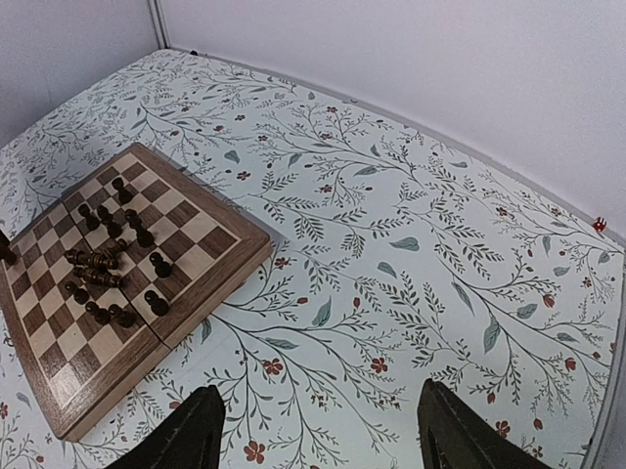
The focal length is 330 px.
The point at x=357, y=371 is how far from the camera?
Roughly 26.2 cm
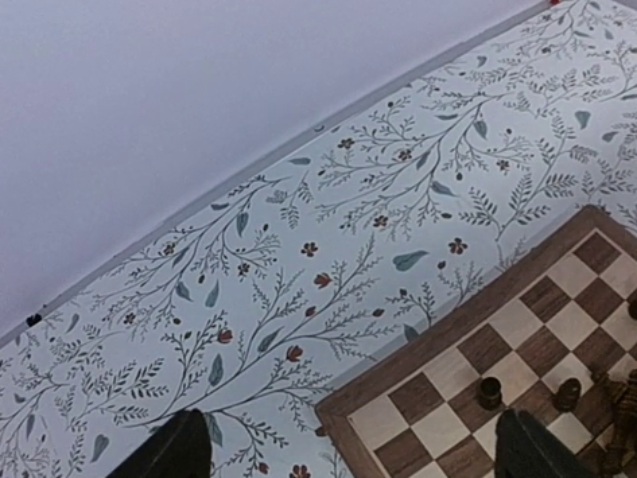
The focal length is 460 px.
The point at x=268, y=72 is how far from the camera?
Roughly 50.8 cm
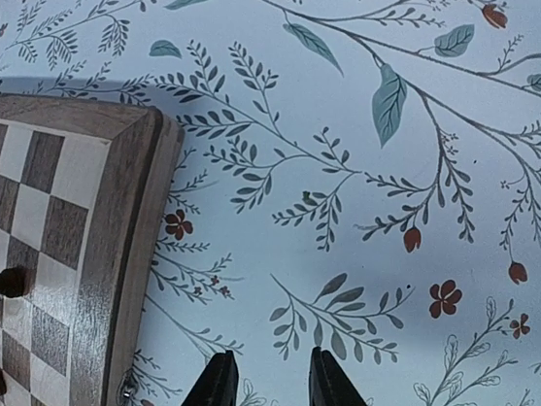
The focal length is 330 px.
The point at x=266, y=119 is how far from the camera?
Roughly 15.0 cm
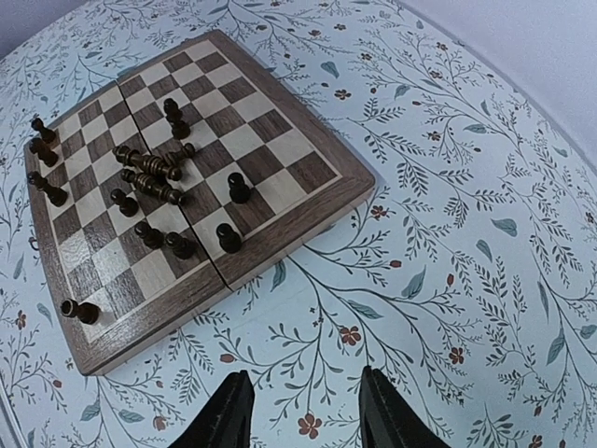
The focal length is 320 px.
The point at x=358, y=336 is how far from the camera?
Roughly 22.7 cm
